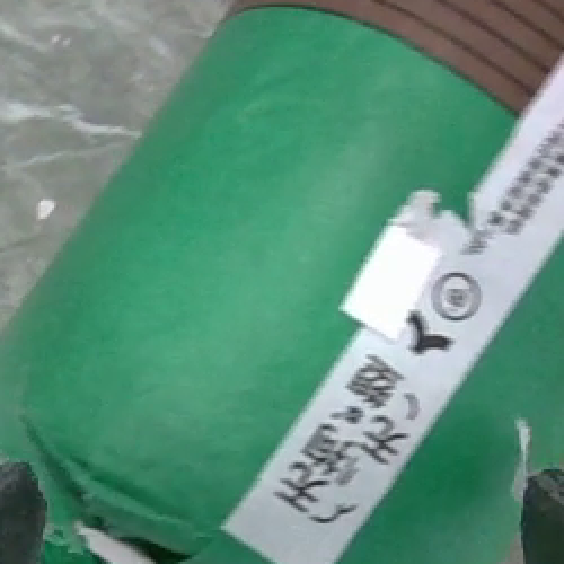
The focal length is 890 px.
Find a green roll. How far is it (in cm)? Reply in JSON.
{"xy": [154, 371], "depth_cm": 13.7}
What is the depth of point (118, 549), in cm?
15.5
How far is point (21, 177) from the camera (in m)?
0.22
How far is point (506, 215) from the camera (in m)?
0.14
